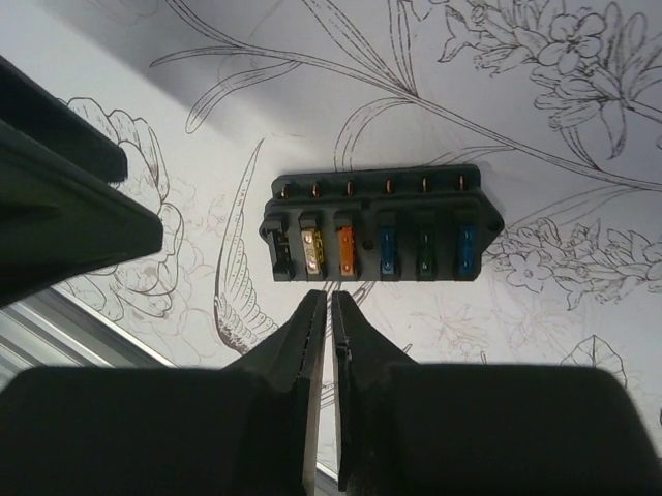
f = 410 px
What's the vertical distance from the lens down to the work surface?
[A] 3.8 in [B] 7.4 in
[B] 7.4 in

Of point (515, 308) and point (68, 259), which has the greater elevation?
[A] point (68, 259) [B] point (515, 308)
[A] point (68, 259)

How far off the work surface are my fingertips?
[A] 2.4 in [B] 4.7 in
[A] 2.4 in

